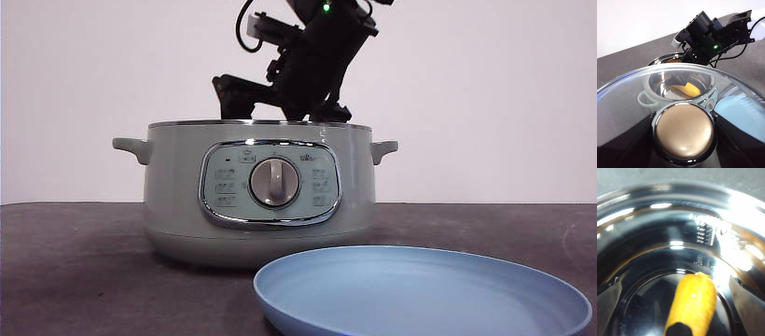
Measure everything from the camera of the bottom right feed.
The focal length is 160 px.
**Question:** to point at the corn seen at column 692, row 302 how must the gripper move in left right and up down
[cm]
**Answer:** 1.4 cm right and 1.9 cm down, then it's aligned.

